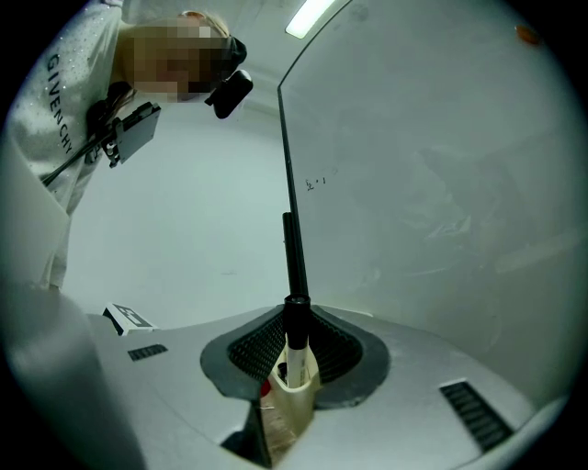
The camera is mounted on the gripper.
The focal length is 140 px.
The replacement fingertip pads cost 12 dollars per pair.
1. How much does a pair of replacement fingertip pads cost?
A pair of replacement fingertip pads costs 12 dollars.
2. Which of the two, the spot at x=392, y=162 or the spot at x=298, y=170, is further from the camera? Format: JSON
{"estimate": "spot at x=298, y=170"}
3. What distance is the spot at x=340, y=285 from the camera at, in metres? Format: JSON
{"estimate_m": 0.167}
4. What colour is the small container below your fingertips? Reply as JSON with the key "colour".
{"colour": "cream"}
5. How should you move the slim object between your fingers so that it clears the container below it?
Lift it straight up
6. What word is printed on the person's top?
GIVENCHY
7. How distant is the spot at x=292, y=324 from the spot at x=298, y=170, in metres? Format: JSON
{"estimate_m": 0.253}
8. Depth to the spot at x=292, y=324, please. Use metres. Format: JSON
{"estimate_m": 0.096}
